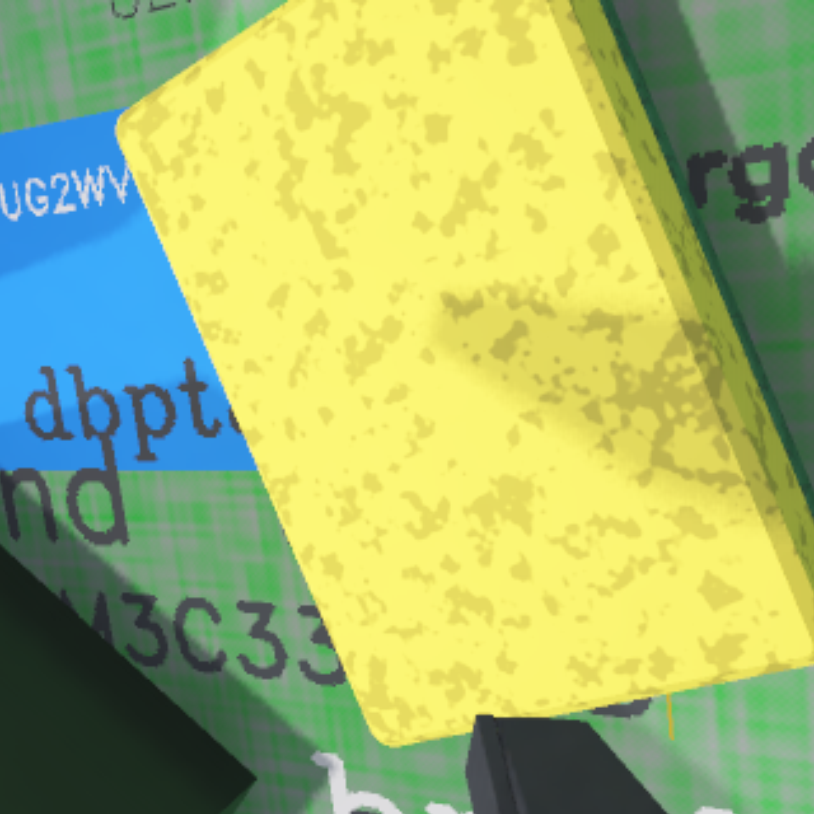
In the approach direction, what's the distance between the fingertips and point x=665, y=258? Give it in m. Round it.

I'd say 0.07 m.

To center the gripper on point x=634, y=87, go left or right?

Looks like right.

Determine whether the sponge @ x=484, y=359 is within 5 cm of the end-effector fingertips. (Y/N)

N.

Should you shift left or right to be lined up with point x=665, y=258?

I'm going with right.

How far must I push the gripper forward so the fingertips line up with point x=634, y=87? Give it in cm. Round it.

Looks like 9 cm.

